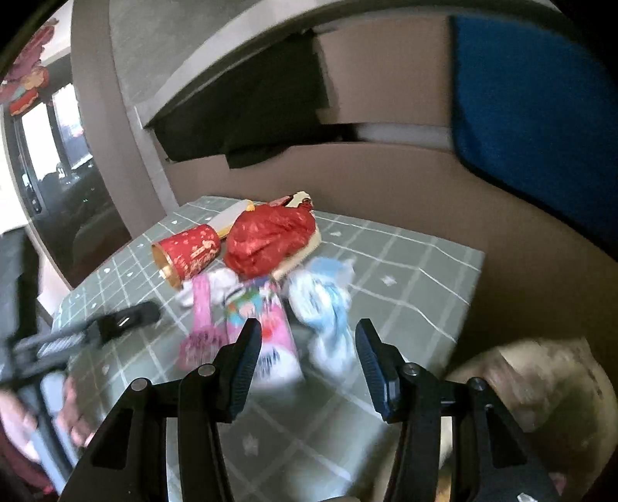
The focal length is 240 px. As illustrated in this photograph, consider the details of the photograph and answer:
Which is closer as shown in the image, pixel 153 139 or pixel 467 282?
pixel 467 282

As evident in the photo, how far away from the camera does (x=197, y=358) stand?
171mm

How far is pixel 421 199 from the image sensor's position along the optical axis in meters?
0.255

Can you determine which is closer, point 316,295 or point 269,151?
point 316,295

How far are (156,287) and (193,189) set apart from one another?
0.470m

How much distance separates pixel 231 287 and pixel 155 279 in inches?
6.96

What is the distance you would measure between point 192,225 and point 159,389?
1.423 feet

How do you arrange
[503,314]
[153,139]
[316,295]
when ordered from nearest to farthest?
[316,295] < [503,314] < [153,139]

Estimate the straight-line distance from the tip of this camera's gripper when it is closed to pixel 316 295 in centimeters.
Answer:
5.9

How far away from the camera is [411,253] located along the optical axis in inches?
9.92

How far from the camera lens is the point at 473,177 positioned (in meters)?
0.195

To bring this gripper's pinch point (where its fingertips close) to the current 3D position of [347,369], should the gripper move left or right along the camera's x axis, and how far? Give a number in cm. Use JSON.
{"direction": "right", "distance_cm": 2.9}

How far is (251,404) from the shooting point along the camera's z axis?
15.4 centimetres

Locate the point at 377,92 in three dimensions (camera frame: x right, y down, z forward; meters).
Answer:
(0.077, -0.186, 0.205)

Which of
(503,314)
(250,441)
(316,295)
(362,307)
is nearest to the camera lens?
(250,441)

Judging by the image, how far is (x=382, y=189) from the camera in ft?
0.929

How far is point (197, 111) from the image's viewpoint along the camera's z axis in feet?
1.283

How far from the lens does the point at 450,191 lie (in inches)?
8.82

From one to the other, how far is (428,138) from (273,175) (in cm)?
27.1

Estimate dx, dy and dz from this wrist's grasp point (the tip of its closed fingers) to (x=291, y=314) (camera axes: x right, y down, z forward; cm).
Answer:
(-1.7, 1.2, 9.0)

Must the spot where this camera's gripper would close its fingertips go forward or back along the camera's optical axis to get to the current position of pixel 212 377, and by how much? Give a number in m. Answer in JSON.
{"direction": "back", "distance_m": 0.057}

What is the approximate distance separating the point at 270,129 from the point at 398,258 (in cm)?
25.9

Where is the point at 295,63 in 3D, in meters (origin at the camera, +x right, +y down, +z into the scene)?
(-0.015, -0.248, 0.220)

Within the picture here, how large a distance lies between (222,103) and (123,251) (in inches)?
15.00

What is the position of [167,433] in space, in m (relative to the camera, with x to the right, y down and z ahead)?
(-0.117, 0.143, 0.133)

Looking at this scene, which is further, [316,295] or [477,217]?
[477,217]

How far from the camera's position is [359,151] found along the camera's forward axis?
0.888 ft
